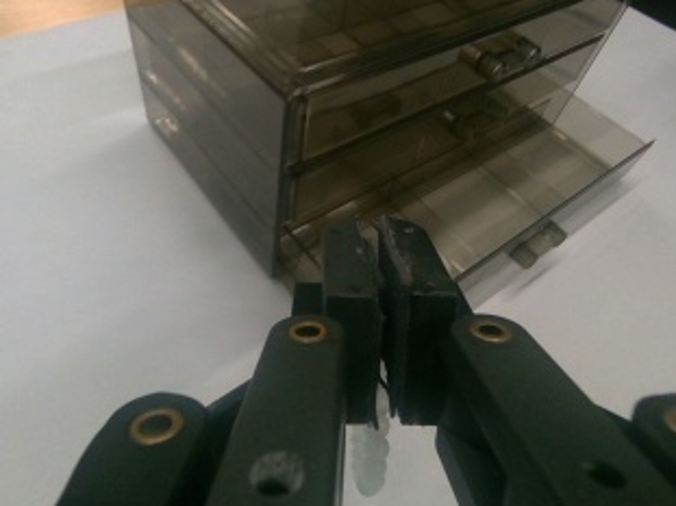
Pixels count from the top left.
The real-world distance between the spot at [233, 318] and the spot at [542, 266] is approximately 16.4cm.
The real-world distance between the spot at [427, 179] and the spot at [303, 361] is approximately 21.4cm.
The real-world distance between the spot at [507, 100] and the spot at [303, 320] is approximately 22.6cm.
The distance between the lens and the spot at [542, 266] is 25.6cm.
